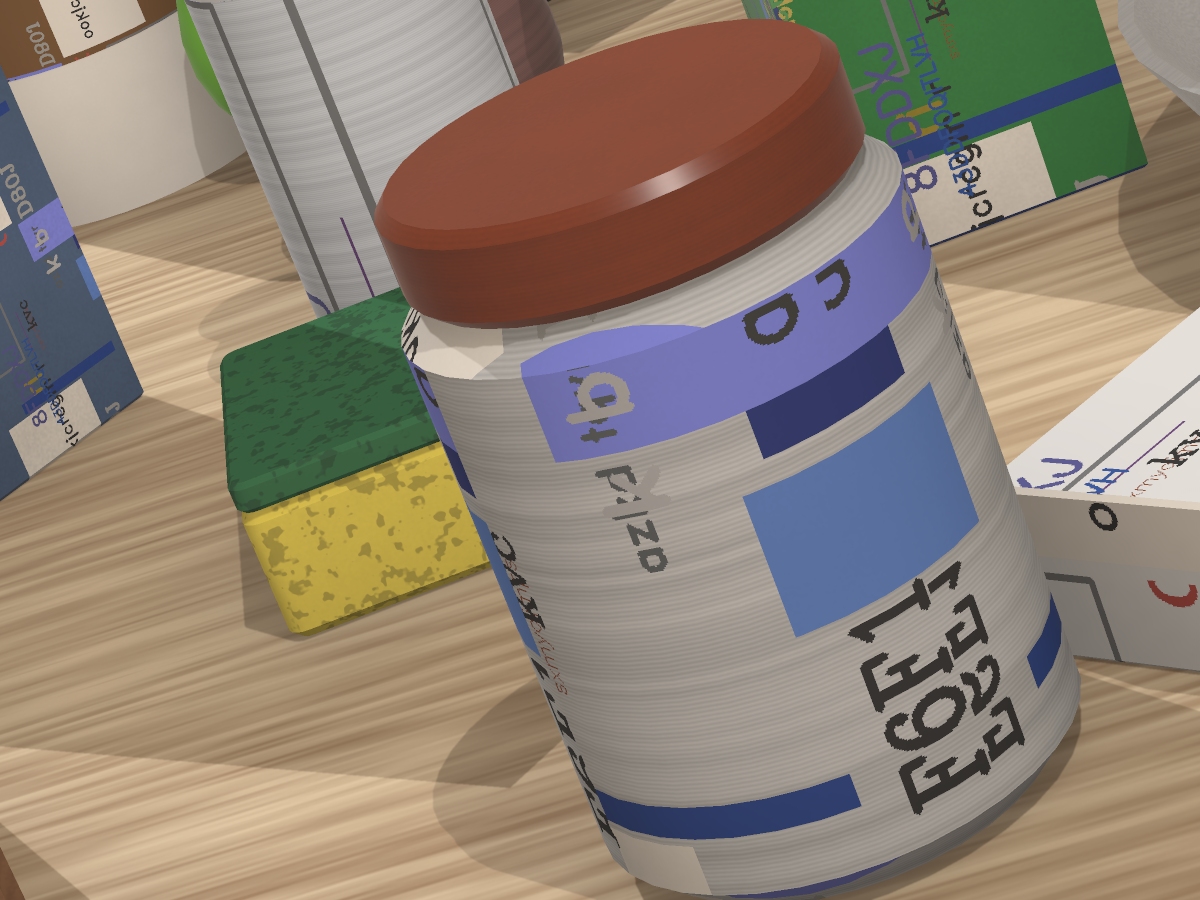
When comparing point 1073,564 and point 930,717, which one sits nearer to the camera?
point 930,717

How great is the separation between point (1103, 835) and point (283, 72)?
0.270 metres

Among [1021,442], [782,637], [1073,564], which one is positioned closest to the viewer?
[782,637]

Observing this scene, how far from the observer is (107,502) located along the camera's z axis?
804mm

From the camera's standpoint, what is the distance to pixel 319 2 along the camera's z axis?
744mm

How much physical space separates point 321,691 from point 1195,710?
0.573 feet

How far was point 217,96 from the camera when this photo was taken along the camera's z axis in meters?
0.953

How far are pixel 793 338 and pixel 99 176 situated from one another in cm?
48.2

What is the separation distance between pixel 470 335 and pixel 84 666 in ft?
0.712

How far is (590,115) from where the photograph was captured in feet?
1.807

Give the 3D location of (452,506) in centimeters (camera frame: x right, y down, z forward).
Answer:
(-2.6, 1.0, 69.9)

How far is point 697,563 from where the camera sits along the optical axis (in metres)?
0.533

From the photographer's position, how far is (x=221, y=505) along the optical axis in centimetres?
78.0

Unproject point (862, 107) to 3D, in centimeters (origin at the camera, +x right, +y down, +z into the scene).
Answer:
(5.0, -6.5, 75.8)

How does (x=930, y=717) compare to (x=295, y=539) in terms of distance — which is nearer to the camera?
(x=930, y=717)

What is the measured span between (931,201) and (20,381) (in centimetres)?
19.8

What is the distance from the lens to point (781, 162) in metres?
0.523

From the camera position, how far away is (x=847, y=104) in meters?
0.538

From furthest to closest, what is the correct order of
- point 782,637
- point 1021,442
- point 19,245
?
point 19,245 → point 1021,442 → point 782,637

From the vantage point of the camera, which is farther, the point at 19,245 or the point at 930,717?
the point at 19,245

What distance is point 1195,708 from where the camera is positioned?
572mm

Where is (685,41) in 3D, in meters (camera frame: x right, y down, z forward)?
(0.012, -0.058, 0.566)

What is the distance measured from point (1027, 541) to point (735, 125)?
8.1 centimetres
